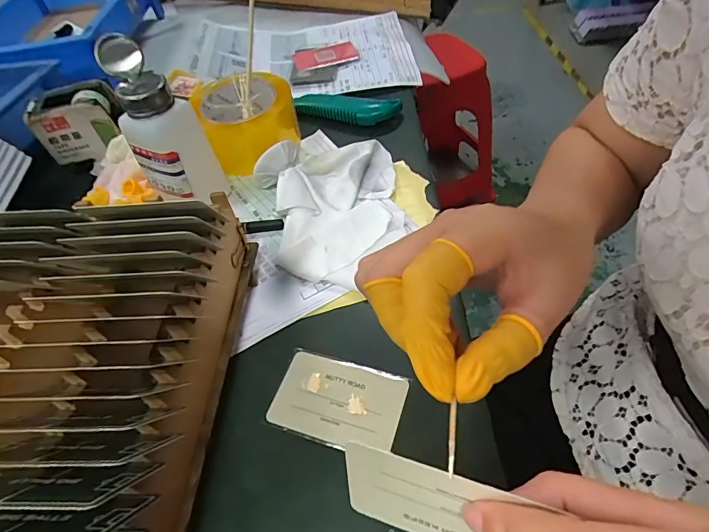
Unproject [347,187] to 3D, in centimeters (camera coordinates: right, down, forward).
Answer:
(-0.7, -7.5, 41.7)

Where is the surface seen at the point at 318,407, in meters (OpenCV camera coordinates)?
(-0.024, 0.094, 0.290)

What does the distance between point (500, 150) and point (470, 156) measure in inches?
4.04

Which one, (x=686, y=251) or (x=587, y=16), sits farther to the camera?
(x=587, y=16)

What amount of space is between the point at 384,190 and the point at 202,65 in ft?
1.048

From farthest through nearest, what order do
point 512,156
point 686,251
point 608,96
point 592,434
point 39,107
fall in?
point 512,156
point 39,107
point 592,434
point 608,96
point 686,251

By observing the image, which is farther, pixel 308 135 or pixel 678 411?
pixel 308 135

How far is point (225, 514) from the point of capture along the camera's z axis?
25.4 centimetres

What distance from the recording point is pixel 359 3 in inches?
25.52

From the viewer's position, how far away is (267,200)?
1.409ft

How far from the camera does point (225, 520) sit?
25.2 cm

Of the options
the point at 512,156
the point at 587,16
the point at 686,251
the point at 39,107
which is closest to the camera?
the point at 686,251

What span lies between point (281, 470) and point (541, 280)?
19.2 centimetres

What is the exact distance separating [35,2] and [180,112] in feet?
1.884

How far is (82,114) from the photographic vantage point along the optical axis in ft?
1.444

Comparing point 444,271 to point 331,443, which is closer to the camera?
point 444,271

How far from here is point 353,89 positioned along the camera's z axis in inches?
21.06

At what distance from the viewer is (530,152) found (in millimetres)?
1552

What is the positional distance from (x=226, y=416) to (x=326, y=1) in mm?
635

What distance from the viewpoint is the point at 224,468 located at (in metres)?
0.271

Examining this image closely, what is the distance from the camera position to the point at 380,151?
1.480ft

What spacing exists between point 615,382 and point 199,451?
310mm

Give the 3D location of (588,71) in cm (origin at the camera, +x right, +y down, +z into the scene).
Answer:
(97.1, -80.7, 181.3)
